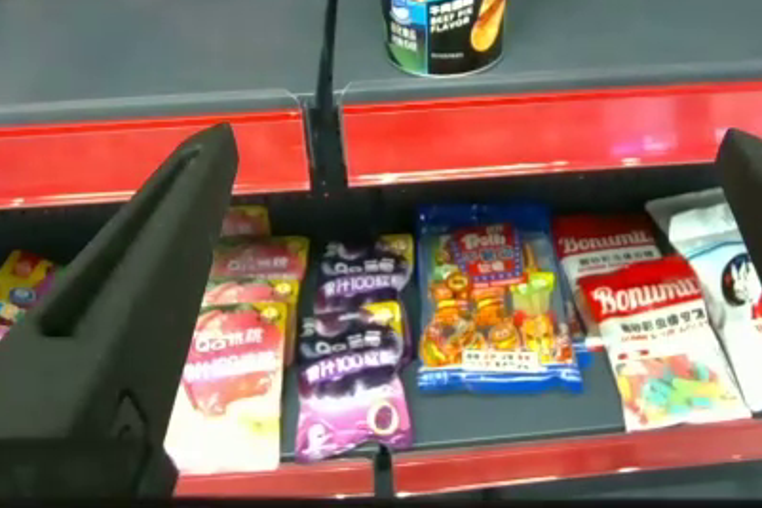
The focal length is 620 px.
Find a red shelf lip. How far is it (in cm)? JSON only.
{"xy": [500, 136], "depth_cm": 30.2}
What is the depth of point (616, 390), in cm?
62.0
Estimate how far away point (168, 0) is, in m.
0.39
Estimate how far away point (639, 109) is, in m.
0.30
